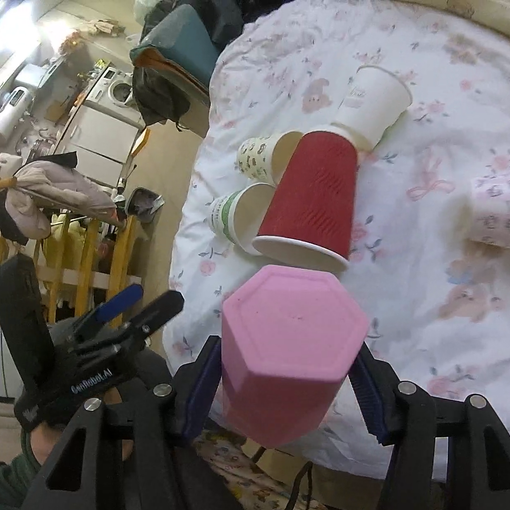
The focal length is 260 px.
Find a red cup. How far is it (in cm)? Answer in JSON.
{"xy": [307, 224], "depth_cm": 18.4}
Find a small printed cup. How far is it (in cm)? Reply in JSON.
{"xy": [263, 159], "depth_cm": 23.7}
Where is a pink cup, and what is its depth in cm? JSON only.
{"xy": [293, 329], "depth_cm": 8.5}
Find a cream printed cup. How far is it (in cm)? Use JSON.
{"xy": [497, 217], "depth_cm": 13.0}
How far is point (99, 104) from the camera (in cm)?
154.0
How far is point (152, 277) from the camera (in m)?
1.303
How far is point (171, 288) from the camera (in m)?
0.333
